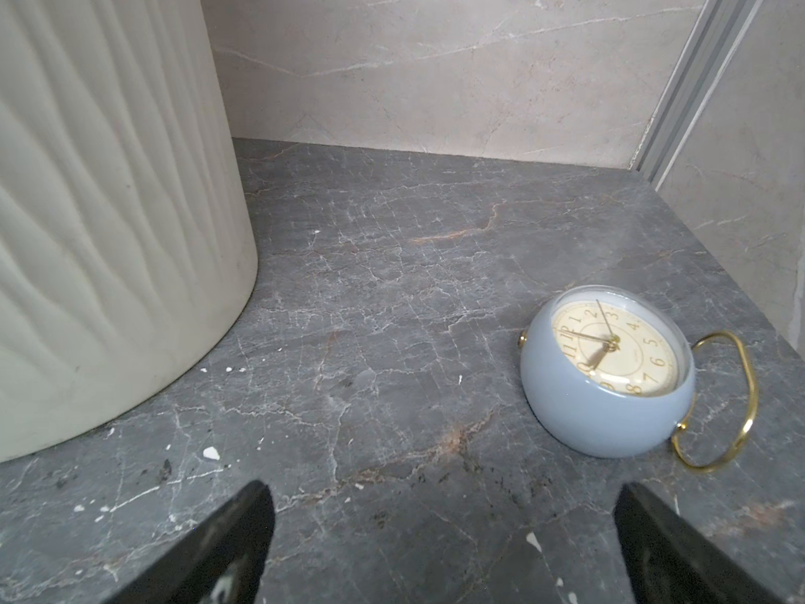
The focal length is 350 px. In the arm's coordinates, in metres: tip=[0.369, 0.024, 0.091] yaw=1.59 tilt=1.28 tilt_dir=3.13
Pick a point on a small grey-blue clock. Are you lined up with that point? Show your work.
Small grey-blue clock: pixel (608, 378)
Spot straight below the gripper: (421, 572)
Offset right in the image ≈ 0.084 m
Offset up in the image ≈ 0.063 m
Image right, in the arm's axes = (cos(yaw), sin(yaw)) = (cos(1.59), sin(1.59)) = (-0.019, 1.000)
Image up, in the arm's axes = (-sin(yaw), cos(yaw)) = (-1.000, -0.019)
Move = offset right × image right + offset up × image up = 0.084 × (-0.019, 1.000) + 0.063 × (-1.000, -0.019) = (-0.065, 0.083) m
New position = tip + move = (0.369, 0.024) + (-0.065, 0.083) = (0.304, 0.107) m
Distance to move = √((-0.065)² + 0.083²) = 0.105 m
Lined up (within 0.02 m)? 0.105 ≥ 0.02, so no
